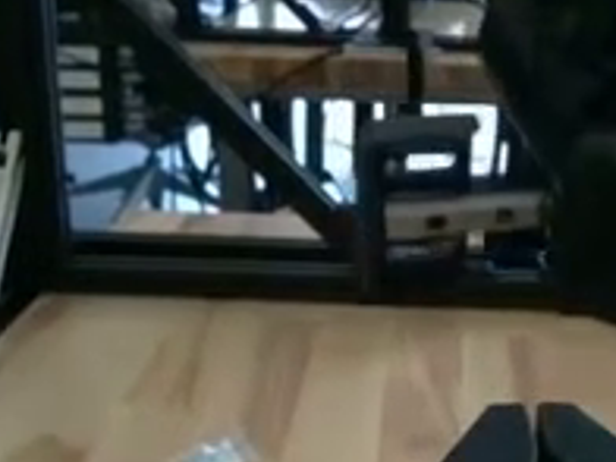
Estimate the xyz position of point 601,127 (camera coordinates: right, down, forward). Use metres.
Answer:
(0.078, -0.027, 0.264)

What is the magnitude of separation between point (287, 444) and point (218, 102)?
0.242 m

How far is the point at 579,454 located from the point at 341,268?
1.916ft

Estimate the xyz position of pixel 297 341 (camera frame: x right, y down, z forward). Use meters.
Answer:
(-0.005, 0.065, 0.609)

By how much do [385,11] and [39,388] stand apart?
51.76 inches

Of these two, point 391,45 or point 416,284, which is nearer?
point 416,284

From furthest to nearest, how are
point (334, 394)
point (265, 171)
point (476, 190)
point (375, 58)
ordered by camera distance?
point (375, 58)
point (265, 171)
point (334, 394)
point (476, 190)

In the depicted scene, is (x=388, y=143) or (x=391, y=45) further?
(x=391, y=45)

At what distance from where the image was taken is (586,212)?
262mm

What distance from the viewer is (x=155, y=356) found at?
0.594 metres

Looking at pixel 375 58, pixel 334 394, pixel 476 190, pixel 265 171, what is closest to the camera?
pixel 476 190

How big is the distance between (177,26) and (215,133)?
3.892 ft

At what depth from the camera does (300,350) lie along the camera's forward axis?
595 millimetres

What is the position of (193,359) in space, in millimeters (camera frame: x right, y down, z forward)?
(-63, 73, 588)

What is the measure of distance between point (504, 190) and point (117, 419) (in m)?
0.283

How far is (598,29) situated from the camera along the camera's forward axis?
0.269 m

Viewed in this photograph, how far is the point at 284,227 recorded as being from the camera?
2.505 feet

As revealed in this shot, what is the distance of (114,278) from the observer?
684mm

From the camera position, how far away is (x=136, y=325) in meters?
0.633

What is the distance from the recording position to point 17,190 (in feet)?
2.137

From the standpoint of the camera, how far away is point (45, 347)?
606mm

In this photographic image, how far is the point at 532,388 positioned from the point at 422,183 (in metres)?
0.263

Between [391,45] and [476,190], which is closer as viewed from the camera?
[476,190]
